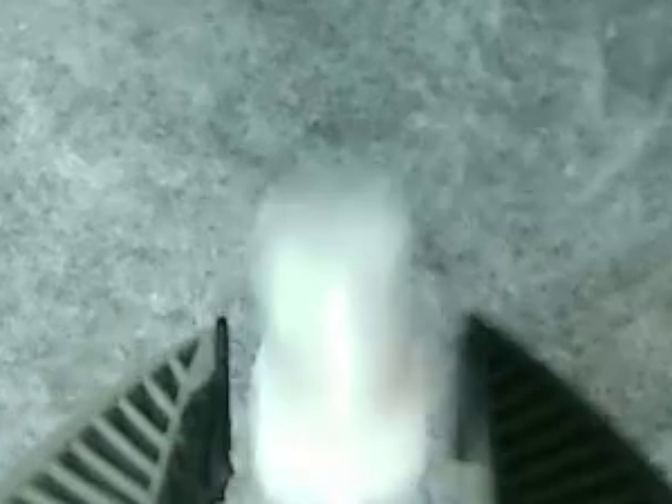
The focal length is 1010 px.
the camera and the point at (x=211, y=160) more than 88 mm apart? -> Yes.
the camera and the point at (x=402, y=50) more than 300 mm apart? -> No.
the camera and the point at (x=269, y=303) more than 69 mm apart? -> Yes.
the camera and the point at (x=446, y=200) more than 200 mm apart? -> No.
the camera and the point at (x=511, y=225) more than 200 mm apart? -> No.
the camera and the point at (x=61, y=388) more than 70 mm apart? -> Yes.
